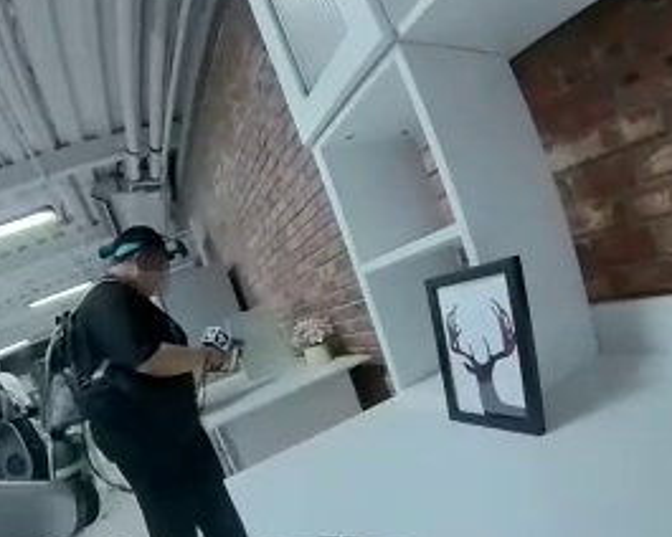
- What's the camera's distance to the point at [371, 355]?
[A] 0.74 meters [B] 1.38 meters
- B
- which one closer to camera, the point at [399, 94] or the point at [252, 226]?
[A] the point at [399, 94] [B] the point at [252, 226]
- A
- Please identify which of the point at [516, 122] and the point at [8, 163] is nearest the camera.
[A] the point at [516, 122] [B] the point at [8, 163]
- A
